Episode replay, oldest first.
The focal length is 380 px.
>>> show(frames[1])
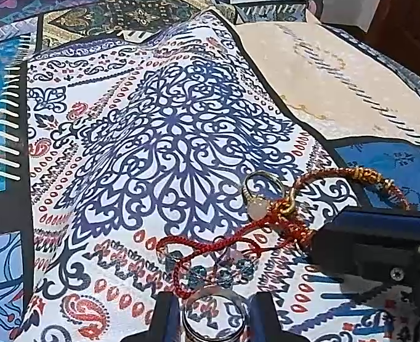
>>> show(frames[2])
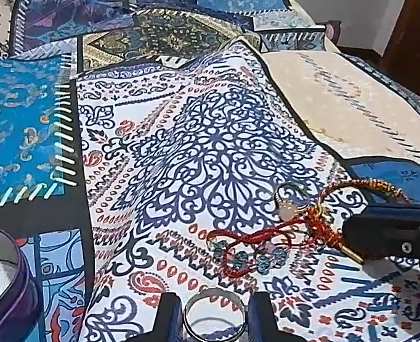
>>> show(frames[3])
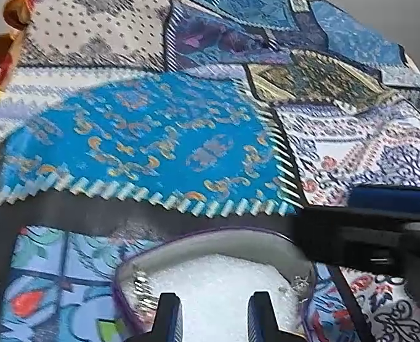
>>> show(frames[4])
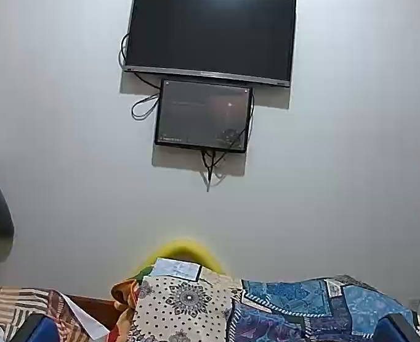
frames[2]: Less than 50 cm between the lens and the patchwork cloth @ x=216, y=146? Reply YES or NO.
YES

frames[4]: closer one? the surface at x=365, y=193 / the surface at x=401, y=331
the surface at x=401, y=331

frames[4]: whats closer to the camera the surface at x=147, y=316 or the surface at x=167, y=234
the surface at x=147, y=316

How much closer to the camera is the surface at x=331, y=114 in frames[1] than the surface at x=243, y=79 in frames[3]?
23.1 cm

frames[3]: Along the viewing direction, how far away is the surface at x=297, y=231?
12.6 cm

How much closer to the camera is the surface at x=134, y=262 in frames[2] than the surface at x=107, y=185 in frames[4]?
154.5 cm

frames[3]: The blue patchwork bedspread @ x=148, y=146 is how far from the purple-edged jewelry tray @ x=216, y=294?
14.7 cm

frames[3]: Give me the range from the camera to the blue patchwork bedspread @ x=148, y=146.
29.1 cm

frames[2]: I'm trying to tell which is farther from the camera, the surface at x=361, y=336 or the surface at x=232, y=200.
the surface at x=232, y=200

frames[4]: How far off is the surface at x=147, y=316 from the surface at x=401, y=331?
78.3 cm

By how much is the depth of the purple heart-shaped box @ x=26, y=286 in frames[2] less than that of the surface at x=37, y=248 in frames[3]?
4.3 cm

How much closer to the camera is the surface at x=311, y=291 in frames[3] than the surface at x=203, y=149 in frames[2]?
3.6 cm

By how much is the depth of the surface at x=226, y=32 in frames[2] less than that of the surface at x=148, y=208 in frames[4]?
119.7 cm

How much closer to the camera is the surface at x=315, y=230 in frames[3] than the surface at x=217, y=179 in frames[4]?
159.3 cm

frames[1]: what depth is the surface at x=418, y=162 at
20.1 cm

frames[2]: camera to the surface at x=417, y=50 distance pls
183.9 cm

